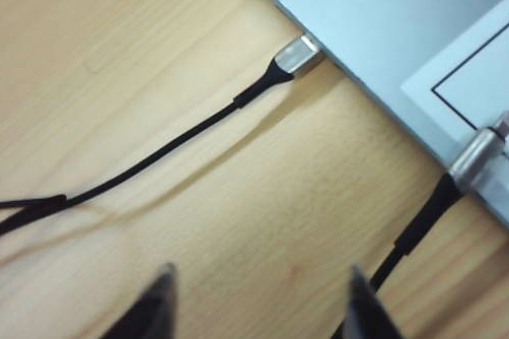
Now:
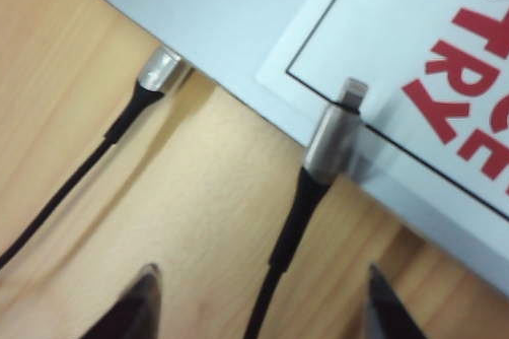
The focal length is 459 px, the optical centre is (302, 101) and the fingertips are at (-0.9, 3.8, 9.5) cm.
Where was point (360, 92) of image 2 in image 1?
out of view
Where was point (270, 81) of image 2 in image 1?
[414, 94]
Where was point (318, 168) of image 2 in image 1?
[463, 180]
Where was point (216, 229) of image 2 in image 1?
[319, 206]
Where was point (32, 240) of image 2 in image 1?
[133, 177]
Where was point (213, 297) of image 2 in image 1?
[307, 264]
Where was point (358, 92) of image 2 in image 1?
out of view
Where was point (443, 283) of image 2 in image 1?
out of view
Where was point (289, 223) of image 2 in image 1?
[421, 217]
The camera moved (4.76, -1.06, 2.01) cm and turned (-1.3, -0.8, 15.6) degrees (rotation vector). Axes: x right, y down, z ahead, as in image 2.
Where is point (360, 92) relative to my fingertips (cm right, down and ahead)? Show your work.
Same point in image 1: out of view, so can't triangulate
Depth ≈ 11.6 cm
Right of the camera = (x - centre x) · depth / focal length = (360 - 302) · 11.6 / 459 = 1.5 cm
Down from the camera = (y - centre y) · depth / focal length = (92 - 101) · 11.6 / 459 = -0.2 cm
From the fingertips = (right, down, depth) - fingertips = (1.5, -0.2, 11.6) - (-0.9, 3.8, 9.5) = (2.4, -4.0, 2.1) cm
Would the fingertips close on that exact spot? no
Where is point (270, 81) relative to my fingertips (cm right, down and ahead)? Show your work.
Same point in image 1: (414, 94)
Lens distortion: small
Corrected for the turn = (414, 94) rotated by (1.3, 0.8, -15.6) degrees = (413, 53)
Parallax in x = 413 - 270 = 143 px
Pixels from centre = 413 - 302 = 111 px
Depth = (focal length · move right - pixels from centre · move ahead) / parallax = (459 · 4.76 - 111 · 2.01) / 143 = (2184.84 - 223.11) / 143 = 1961.73 / 143 = 13.7 cm
Right of the camera = (x - centre x) · depth / focal length = (270 - 302) · 13.7 / 459 = -1.0 cm
Down from the camera = (y - centre y) · depth / focal length = (81 - 101) · 13.7 / 459 = -0.6 cm
From the fingertips = (right, down, depth) - fingertips = (-1.0, -0.6, 13.7) - (-0.9, 3.8, 9.5) = (-0.1, -4.4, 4.2) cm
Would the fingertips close on that exact spot? no
